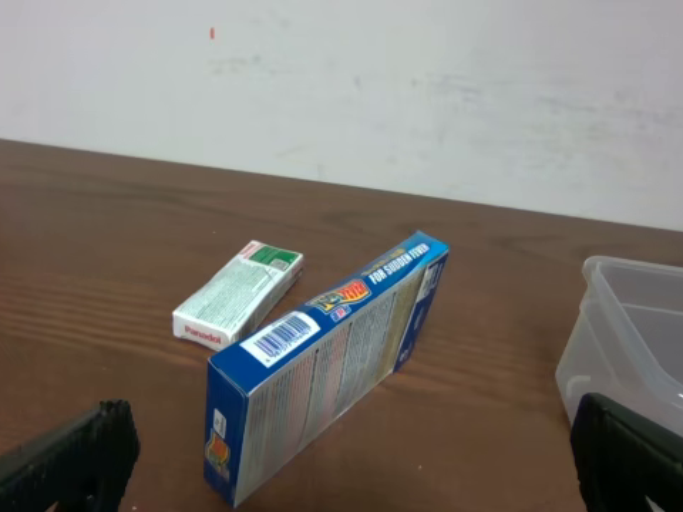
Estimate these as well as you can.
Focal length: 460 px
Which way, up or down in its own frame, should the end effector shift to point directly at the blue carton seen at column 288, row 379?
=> down
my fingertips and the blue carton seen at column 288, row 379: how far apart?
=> 11.7 cm
